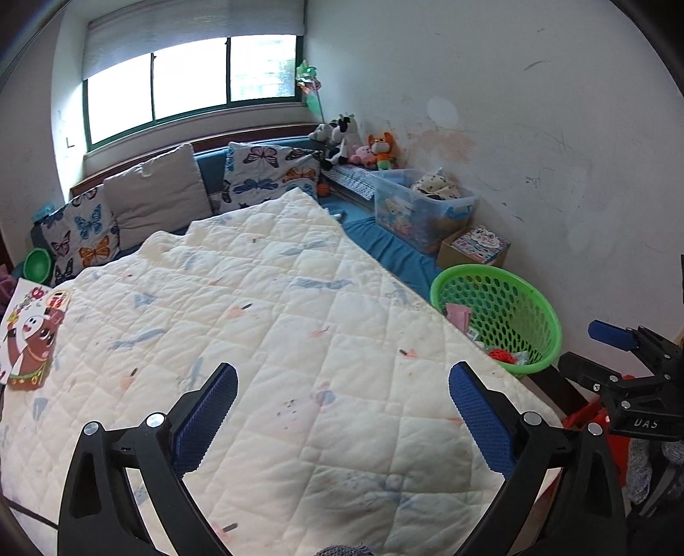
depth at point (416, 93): 1018 millimeters
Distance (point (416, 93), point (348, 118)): 501 millimeters
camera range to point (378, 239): 1114 millimeters
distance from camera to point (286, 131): 1712 millimeters
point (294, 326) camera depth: 315 millimeters
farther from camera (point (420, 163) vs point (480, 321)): Point (420, 163)
